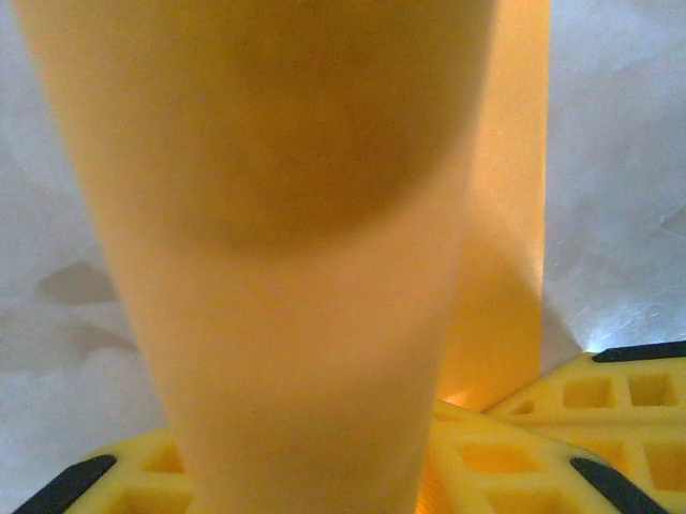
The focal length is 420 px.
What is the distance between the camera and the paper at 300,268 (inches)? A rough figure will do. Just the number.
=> 2
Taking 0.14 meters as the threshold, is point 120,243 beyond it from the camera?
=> no
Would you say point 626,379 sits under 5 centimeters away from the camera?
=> no
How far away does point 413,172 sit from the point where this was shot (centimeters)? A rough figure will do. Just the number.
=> 6
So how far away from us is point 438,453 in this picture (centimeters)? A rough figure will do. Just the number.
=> 7
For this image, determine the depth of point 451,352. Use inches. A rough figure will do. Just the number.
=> 3
